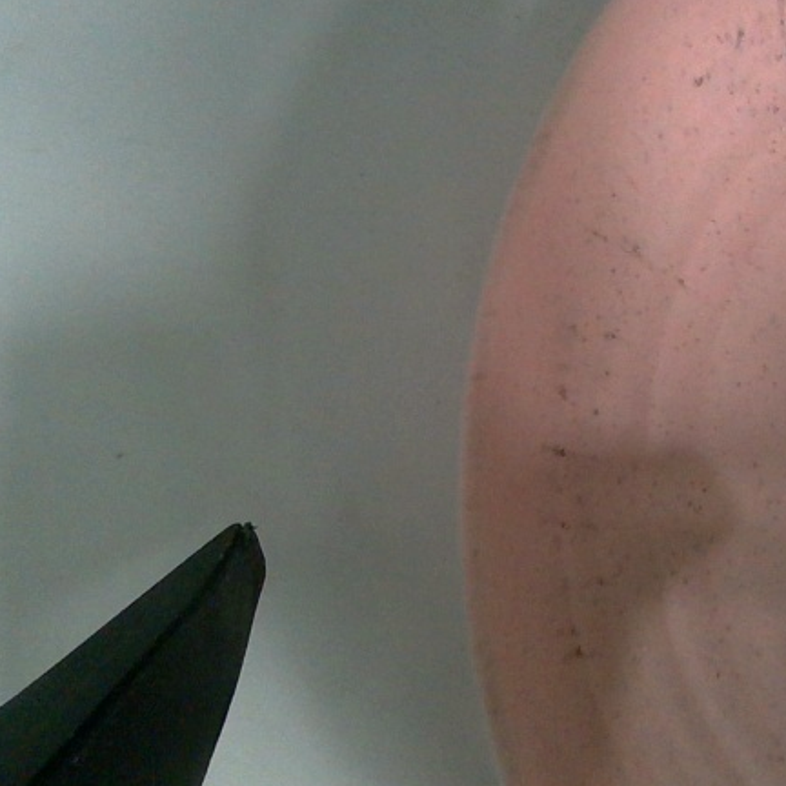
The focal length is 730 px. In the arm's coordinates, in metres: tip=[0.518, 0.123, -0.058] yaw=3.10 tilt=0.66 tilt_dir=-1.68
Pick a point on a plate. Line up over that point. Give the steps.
Plate: at (768, 388)
Where the gripper would land: (525, 524)
Gap right in the picture ≈ 0.041 m
Gap up in the picture ≈ 0.023 m
Picture right, in the arm's axes = (cos(yaw), sin(yaw)) = (cos(3.10), sin(3.10)) = (-0.999, 0.042)
Picture up, in the arm's axes = (-sin(yaw), cos(yaw)) = (-0.042, -0.999)
Move = gap right × picture right + gap up × picture up = 0.041 × (-0.999, 0.042) + 0.023 × (-0.042, -0.999) = (-0.042, -0.021) m
Target = tip + move = (0.518, 0.123) + (-0.042, -0.021) = (0.476, 0.102) m
Length of the move = √((-0.042)² + (-0.021)²) = 0.047 m
Lined up to begin with (within 0.02 m)? 0.047 ≥ 0.02, so no
